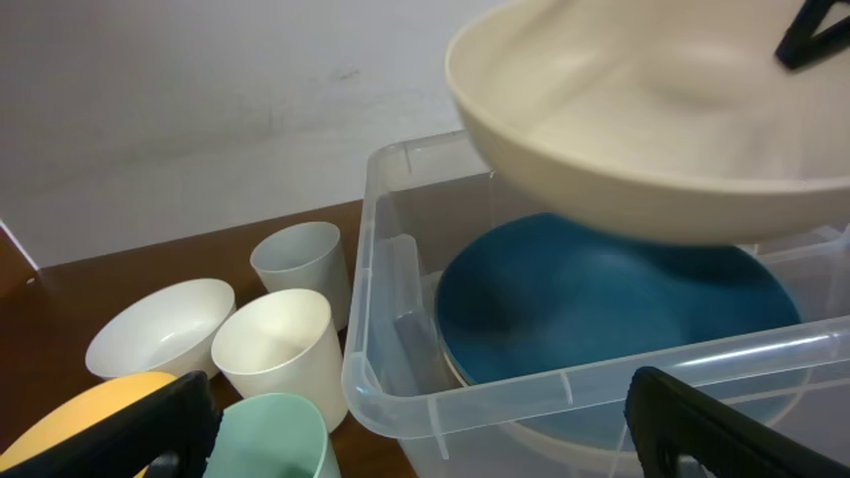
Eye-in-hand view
With x increasing rightward, is the step dx from the image centre to the green cup positive? no
Because of the blue bowl at pixel [565, 296], which side of the frame is the safe lane, right or left? left
With x increasing rightward, is the step dx from the green cup to the image centre positive? yes
